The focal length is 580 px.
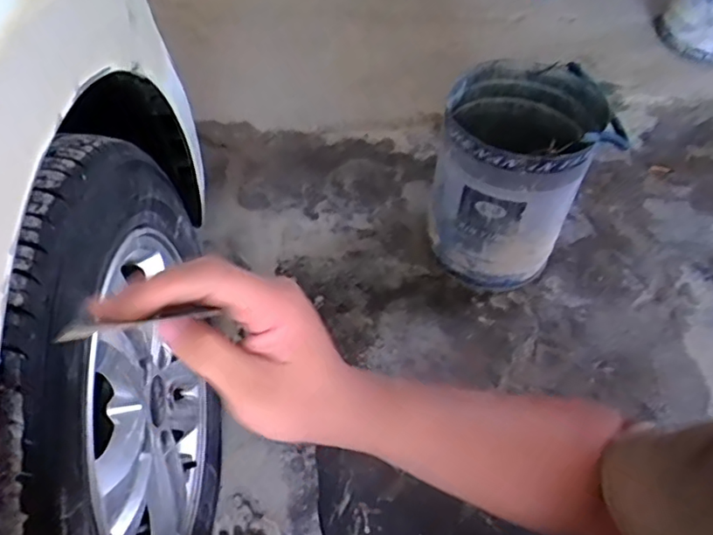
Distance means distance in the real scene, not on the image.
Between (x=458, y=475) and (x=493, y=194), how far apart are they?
0.621 m

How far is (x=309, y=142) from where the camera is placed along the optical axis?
1339 mm

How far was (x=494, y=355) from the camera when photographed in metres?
1.089

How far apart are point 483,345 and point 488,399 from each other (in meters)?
0.679

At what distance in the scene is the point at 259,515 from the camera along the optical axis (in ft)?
2.979

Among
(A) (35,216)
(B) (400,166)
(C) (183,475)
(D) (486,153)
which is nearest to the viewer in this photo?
(A) (35,216)

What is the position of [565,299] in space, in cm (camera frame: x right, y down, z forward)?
(41.5, 6.3, 114.9)

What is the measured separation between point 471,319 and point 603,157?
0.416 metres

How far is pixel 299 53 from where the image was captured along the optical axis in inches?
58.93

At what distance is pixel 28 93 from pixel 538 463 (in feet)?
1.492

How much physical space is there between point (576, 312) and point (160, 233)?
0.797m

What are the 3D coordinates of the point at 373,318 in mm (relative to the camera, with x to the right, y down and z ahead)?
(32, 96, 1082)

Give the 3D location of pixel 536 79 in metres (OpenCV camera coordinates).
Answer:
(0.314, -0.327, 1.011)

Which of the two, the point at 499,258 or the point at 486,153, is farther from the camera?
the point at 499,258

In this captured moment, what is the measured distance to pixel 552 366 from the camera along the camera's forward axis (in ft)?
3.364

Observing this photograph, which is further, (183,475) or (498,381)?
(498,381)

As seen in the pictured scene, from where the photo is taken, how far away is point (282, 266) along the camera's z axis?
114.0 centimetres

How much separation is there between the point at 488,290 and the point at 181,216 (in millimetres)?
638

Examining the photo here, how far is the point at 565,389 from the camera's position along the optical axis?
3.356 ft

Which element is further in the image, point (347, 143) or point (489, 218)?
point (347, 143)

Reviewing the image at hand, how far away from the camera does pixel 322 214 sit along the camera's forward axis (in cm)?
128.7

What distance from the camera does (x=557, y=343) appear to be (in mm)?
1064

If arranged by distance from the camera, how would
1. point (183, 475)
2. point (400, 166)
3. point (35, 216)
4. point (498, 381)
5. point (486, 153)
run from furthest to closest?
point (400, 166) > point (498, 381) > point (486, 153) > point (183, 475) > point (35, 216)
